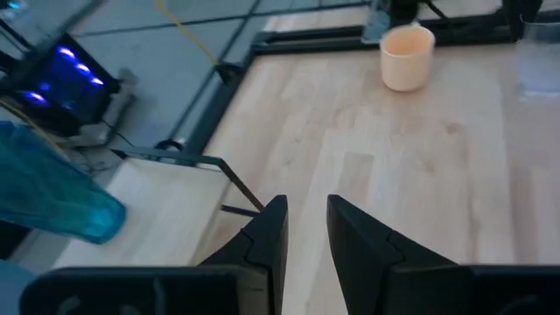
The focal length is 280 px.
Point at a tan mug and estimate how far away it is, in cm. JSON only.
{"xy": [409, 40], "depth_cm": 51.4}
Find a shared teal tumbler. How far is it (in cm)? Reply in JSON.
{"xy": [55, 201], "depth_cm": 29.0}
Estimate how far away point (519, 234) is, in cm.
35.7
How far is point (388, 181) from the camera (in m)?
0.451
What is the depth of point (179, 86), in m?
2.392
